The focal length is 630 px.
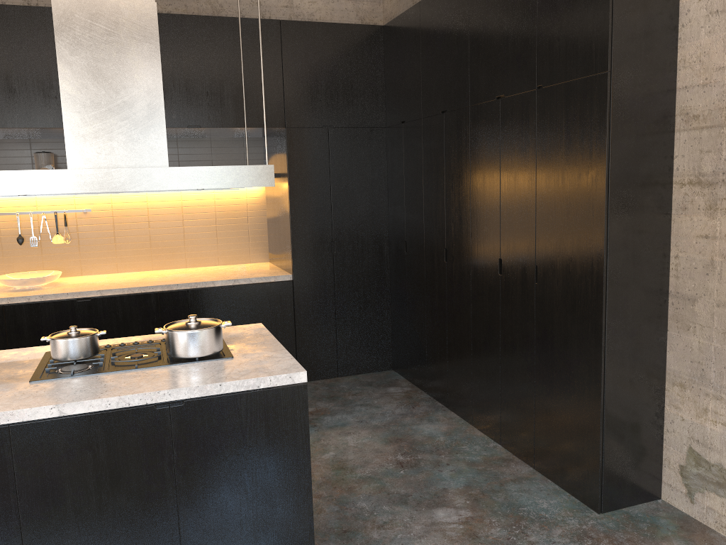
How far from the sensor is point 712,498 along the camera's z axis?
3014mm

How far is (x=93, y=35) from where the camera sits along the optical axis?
2.42 meters

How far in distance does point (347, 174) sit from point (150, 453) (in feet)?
11.2

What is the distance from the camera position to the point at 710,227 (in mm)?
2910

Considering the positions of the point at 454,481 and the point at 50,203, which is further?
the point at 50,203

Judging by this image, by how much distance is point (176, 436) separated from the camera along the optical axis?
2422 millimetres

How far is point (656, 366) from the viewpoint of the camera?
3198mm

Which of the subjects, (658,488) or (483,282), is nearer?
(658,488)

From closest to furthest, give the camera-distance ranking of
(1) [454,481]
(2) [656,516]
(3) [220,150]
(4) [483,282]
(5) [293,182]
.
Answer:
(2) [656,516] < (1) [454,481] < (4) [483,282] < (5) [293,182] < (3) [220,150]

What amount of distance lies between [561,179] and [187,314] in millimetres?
3159

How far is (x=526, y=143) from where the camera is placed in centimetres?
353

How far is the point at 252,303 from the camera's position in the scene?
524 centimetres

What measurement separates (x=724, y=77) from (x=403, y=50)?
270cm

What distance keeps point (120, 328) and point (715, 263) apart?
161 inches

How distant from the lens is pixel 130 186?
8.07ft

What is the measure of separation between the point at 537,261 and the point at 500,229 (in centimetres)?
41

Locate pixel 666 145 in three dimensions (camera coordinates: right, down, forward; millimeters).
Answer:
(1469, -613, 3047)

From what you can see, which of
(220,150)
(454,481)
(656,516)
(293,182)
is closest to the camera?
(656,516)

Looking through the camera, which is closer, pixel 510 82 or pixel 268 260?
pixel 510 82

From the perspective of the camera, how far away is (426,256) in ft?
16.0

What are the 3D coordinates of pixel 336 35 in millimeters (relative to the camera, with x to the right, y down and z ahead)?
(-220, -1964, 5208)

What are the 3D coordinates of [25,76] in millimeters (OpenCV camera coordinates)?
(-2411, -1397, 4496)

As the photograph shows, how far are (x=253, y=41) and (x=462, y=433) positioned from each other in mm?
3386
